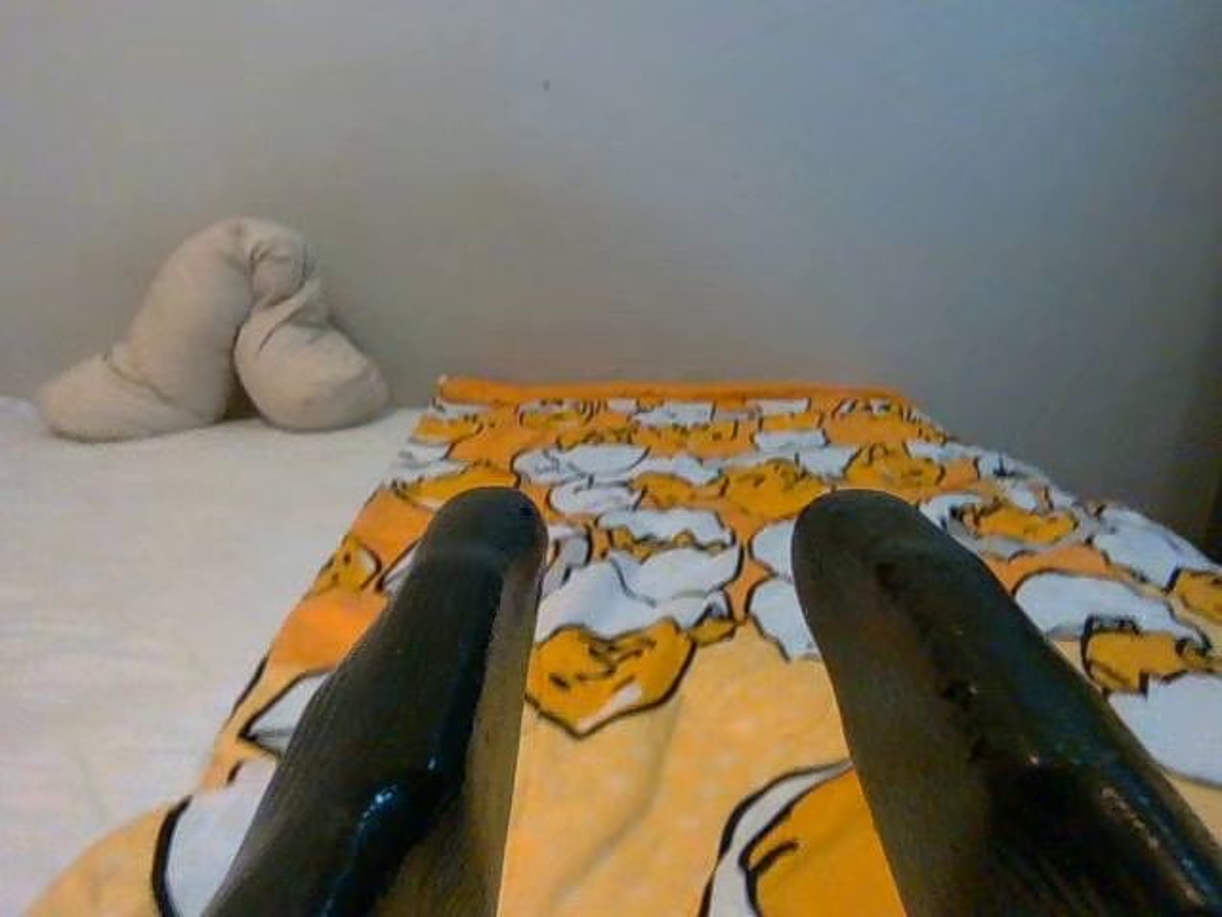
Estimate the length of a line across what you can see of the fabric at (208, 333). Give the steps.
Physical span ≈ 26.6 cm
Endpoints: (203, 232), (214, 421)
Span in pixels = √((214 − 203)² + (421 − 232)²) = 189 px
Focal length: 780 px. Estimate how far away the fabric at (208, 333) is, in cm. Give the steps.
Depth = focal length × physical span / span in pixels = 780 × 26.6 / 189 = 109.8 cm
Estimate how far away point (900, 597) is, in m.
0.077
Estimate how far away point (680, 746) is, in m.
0.435
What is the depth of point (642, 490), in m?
0.846
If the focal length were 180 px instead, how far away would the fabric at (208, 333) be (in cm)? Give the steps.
Depth = focal length × physical span / span in pixels = 180 × 26.6 / 189 = 25.3 cm
